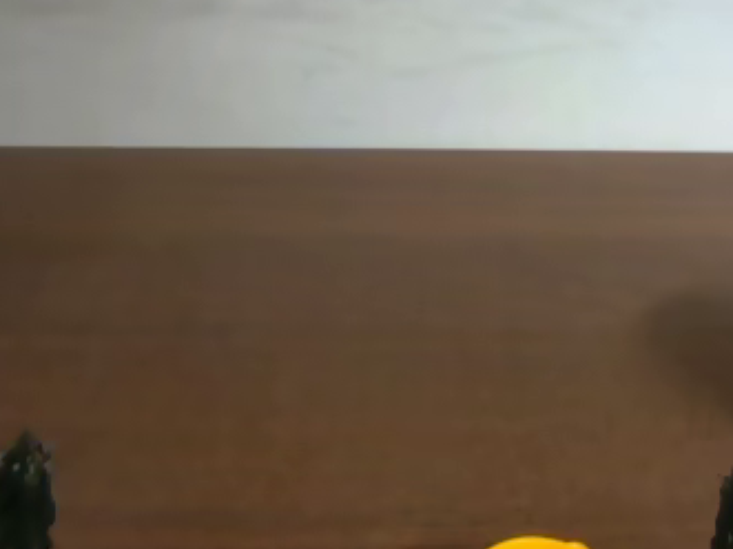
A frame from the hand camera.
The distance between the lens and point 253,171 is 23.3 inches.
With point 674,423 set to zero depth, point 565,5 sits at 8.3 inches.
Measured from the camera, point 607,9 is 21.8 inches away.
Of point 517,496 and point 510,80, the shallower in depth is point 517,496.
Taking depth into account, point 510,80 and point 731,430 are 13.8 inches apart.
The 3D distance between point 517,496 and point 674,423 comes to 3.7 inches.
